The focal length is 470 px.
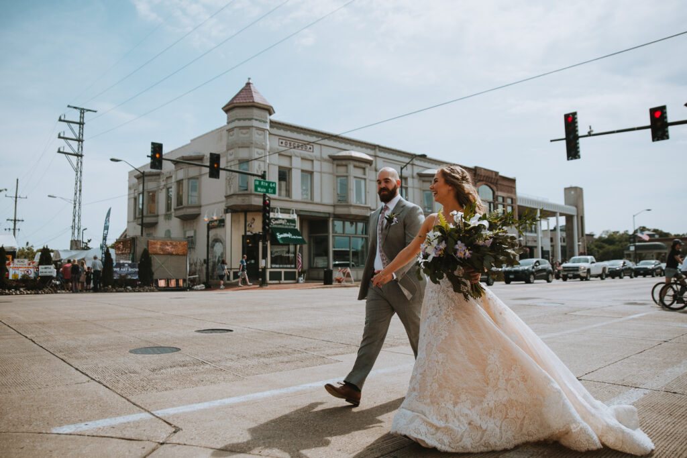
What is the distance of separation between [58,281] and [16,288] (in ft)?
11.1

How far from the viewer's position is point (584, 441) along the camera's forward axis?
2.82 meters

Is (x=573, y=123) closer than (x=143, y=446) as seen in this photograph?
No

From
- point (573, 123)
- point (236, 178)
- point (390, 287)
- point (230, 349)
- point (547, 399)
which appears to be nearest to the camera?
point (547, 399)

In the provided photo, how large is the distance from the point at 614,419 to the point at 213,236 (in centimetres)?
2935

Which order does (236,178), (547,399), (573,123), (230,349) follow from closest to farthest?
(547,399), (230,349), (573,123), (236,178)

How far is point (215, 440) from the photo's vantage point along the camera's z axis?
3115 mm

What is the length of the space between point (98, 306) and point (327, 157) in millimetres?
22045

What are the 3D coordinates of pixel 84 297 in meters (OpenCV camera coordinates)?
(-9.26, 2.44, 16.84)

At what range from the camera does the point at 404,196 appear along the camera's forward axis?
35.7m

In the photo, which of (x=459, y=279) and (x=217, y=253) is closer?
(x=459, y=279)

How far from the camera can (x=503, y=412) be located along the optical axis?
9.46 feet

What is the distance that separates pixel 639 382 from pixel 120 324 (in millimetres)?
7992

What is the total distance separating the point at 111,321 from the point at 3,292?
1468 centimetres

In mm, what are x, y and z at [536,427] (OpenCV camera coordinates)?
(1192, 1228, 2916)

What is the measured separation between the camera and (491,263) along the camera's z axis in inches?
122

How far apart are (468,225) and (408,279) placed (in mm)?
869

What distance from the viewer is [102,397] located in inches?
159

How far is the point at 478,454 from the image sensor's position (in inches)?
112

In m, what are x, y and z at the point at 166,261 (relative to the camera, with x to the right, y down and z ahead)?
(-9.99, 1.82, 26.64)

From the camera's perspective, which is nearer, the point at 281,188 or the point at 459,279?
the point at 459,279

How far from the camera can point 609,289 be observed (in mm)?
20453

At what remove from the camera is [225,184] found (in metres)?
29.3
